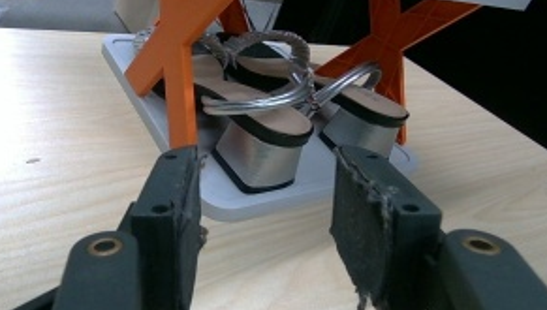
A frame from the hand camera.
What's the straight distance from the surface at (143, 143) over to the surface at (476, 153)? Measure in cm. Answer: approximately 38 cm
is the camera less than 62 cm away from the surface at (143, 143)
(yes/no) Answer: yes
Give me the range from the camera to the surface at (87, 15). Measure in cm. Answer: approximately 189 cm
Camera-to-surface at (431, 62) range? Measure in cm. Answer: approximately 125 cm
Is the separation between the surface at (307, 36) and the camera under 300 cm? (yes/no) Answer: yes
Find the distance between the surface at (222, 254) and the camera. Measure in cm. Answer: approximately 25 cm
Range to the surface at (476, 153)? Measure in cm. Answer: approximately 50 cm
